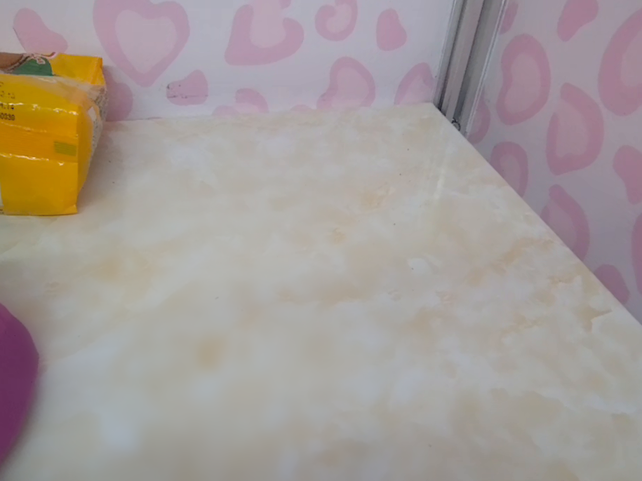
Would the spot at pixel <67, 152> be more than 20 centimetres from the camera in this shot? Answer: yes
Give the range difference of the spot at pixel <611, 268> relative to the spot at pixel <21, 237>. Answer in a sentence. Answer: That's about 7.3 centimetres.
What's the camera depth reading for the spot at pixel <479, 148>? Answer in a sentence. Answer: It's about 49.2 centimetres away.
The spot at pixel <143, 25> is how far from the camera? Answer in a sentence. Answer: I'd say 39.5 centimetres.
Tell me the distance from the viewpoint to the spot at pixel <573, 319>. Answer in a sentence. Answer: It's roughly 26.9 centimetres from the lens.
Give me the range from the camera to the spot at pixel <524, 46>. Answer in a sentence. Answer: It's 42.2 centimetres away.
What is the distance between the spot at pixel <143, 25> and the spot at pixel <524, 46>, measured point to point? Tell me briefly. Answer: Roughly 32.6 centimetres.
